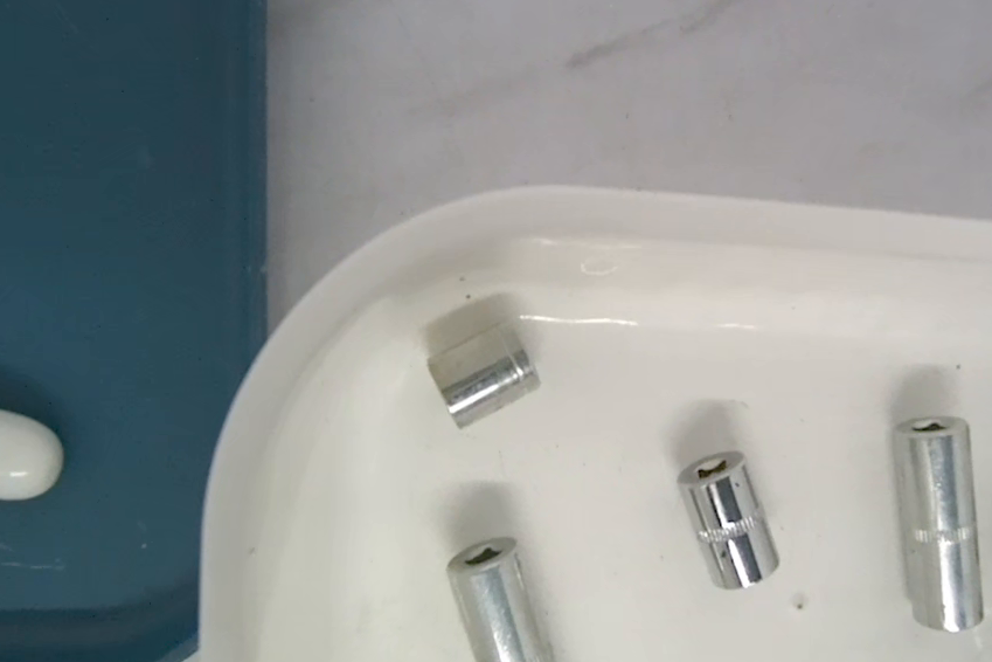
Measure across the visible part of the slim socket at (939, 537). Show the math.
Real size: about 4.9 cm
Edges: (929, 417), (947, 630)
Size in pixels = sqrt((947 - 929)^2 + (630 - 417)^2) = 214 px
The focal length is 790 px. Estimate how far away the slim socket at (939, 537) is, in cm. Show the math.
Distance = focal length * real size / size in pixels = 790 * 4.9 / 214 = 18.1 cm
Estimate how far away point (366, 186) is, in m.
0.160
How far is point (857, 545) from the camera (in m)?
0.195
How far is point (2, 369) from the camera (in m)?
0.151
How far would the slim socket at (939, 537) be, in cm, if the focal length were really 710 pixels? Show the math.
Distance = focal length * real size / size in pixels = 710 * 4.9 / 214 = 16.3 cm
